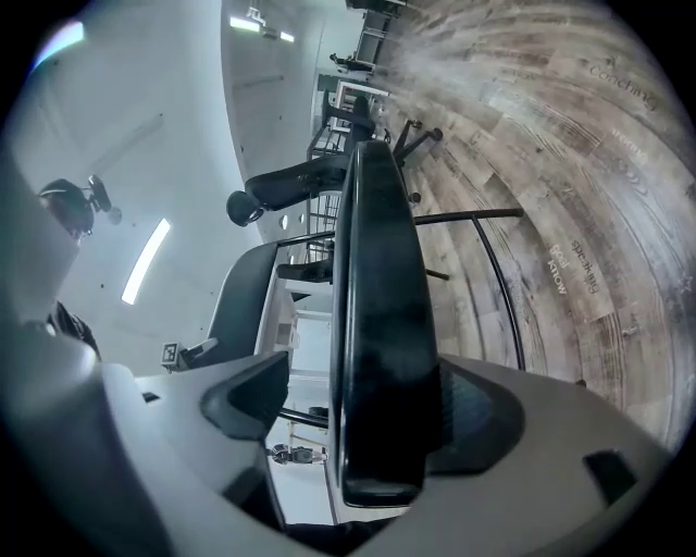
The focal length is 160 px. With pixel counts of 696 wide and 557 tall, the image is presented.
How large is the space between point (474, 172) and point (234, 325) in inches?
37.58

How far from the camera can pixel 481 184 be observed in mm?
455

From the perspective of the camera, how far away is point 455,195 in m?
0.60

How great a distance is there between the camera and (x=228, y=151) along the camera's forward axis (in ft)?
6.15

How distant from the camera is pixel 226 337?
361 millimetres

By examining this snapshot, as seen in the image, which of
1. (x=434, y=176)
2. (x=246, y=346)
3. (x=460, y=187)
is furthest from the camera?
(x=434, y=176)

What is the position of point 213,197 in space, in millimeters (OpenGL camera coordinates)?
(-2713, 1547, -2582)

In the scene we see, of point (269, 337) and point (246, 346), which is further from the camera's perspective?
point (269, 337)

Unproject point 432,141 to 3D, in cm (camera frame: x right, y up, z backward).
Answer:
(48.4, 77.0, -74.4)

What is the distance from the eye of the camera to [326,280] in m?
1.75

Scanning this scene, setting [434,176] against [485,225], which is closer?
[485,225]

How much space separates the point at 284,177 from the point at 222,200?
3.18m

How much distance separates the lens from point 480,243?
1.544 feet

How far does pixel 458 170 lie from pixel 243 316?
37.96 inches

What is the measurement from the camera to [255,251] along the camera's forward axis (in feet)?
1.62

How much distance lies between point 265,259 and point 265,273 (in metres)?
0.05

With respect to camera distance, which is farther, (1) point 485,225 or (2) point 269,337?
(2) point 269,337

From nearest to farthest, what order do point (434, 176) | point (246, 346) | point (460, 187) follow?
point (246, 346) < point (460, 187) < point (434, 176)

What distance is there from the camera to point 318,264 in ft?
5.54

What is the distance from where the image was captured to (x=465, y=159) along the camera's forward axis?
0.52 m

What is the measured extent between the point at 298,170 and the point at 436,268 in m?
0.81

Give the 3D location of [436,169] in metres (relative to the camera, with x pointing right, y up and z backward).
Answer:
(0.464, 0.557, -0.724)

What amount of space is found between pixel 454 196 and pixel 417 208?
1.102 feet
